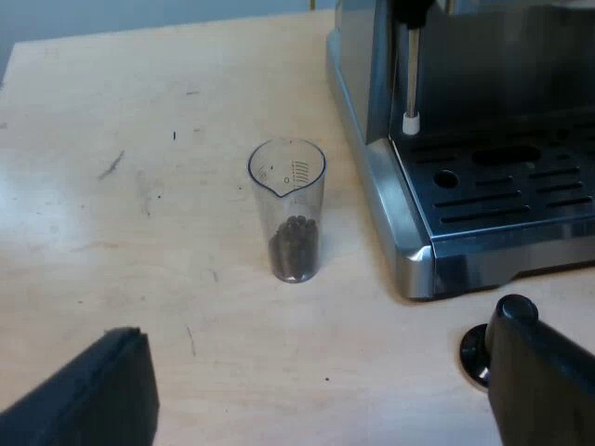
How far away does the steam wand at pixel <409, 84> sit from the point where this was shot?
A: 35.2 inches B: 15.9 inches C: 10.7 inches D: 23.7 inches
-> B
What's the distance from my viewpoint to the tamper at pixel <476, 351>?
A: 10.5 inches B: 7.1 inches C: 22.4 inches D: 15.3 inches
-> D
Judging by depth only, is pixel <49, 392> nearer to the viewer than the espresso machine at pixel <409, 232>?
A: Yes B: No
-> A
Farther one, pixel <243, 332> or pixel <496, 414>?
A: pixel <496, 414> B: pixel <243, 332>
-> B
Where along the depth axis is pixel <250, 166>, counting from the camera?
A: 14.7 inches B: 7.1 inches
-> A
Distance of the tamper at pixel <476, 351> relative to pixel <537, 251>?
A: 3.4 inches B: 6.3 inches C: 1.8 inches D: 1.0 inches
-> A
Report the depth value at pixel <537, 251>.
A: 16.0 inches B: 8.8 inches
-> A
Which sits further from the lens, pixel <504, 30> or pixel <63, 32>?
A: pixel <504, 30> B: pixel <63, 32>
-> B
